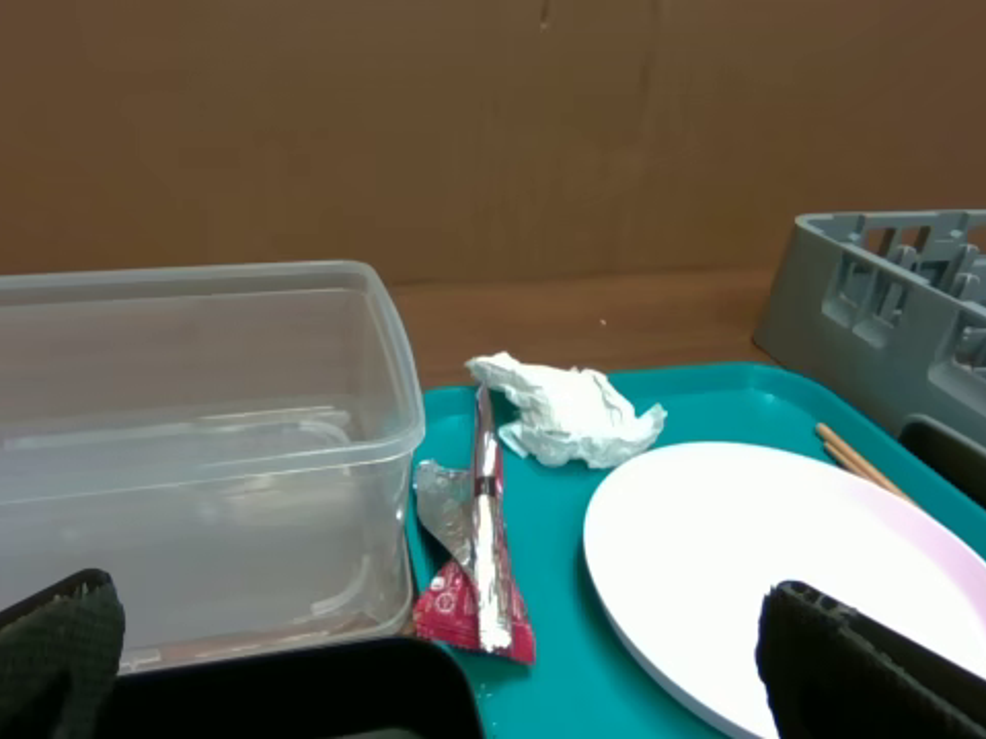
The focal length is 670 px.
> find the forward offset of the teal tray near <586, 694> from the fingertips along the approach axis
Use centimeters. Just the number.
10.9
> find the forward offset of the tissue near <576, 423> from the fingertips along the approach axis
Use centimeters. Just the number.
25.9
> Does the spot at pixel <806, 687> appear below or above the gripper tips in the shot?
below
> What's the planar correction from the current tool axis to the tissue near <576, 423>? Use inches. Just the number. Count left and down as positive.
(-3.0, 4.8)
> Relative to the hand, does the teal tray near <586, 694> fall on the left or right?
right
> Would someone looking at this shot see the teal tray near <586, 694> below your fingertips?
yes
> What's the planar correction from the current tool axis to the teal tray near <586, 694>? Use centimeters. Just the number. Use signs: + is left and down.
(-5.7, 15.8)
